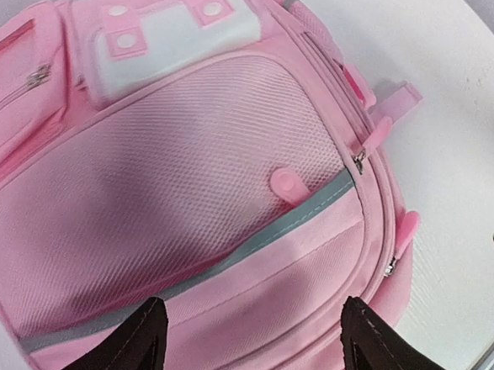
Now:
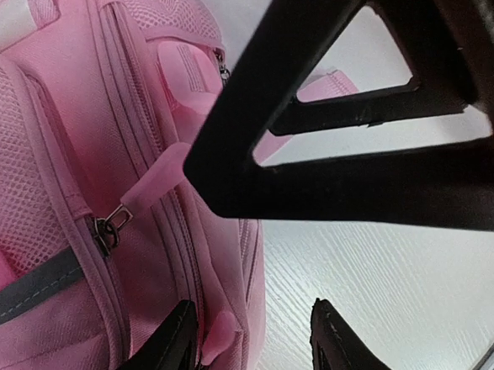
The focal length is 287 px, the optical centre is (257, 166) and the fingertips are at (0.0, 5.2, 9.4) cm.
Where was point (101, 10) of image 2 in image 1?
[299, 35]
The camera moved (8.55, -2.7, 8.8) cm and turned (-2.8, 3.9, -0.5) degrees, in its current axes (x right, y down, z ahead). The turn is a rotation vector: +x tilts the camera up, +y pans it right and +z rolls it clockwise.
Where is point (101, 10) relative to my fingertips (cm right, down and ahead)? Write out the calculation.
Same point in image 1: (299, 35)
Lens distortion: too large to triangulate
Depth by eye ≈ 10.4 cm
Right of the camera ≈ -7.1 cm
Down from the camera ≈ -7.1 cm
From the fingertips = (right, down, depth) − fingertips = (-7.1, -7.1, 10.4) − (0.0, 5.2, 9.4) = (-7.1, -12.3, 1.0) cm
Would closing now pinch that exact spot? no
